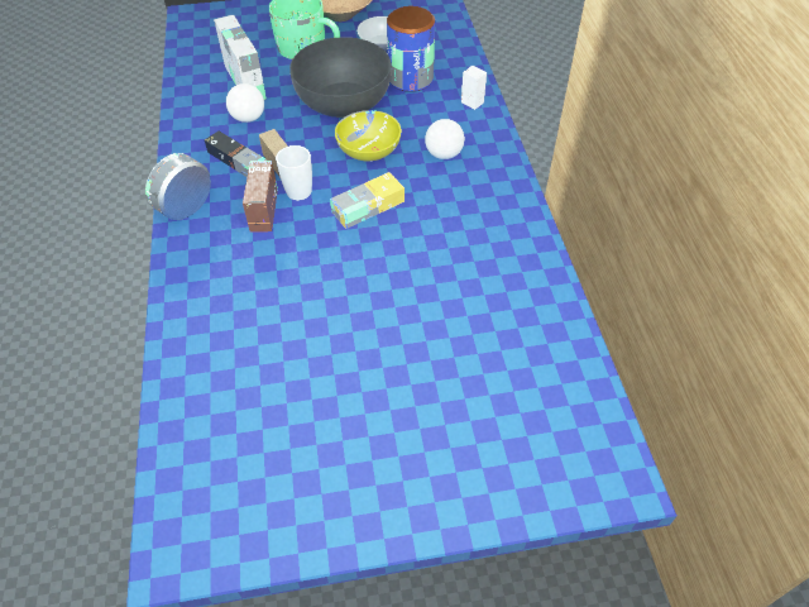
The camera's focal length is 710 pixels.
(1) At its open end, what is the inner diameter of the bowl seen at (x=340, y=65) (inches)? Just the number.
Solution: 5.9
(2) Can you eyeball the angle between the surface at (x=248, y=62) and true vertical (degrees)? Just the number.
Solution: 1
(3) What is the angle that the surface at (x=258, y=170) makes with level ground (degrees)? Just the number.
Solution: 0
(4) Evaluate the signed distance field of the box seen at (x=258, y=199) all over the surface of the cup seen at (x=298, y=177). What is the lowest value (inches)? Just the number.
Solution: 0.3
